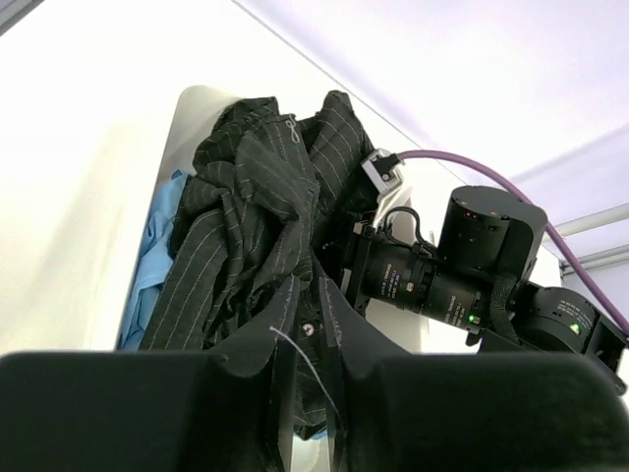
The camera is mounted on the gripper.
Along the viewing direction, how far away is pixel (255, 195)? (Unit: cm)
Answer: About 26.1 cm.
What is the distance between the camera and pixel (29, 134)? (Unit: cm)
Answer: About 38.2 cm.
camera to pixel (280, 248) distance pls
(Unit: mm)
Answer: About 261 mm.
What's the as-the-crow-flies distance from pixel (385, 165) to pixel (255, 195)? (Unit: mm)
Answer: About 127 mm.
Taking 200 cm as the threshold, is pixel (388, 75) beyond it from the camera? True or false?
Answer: False.
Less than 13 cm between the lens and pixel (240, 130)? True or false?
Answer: False.
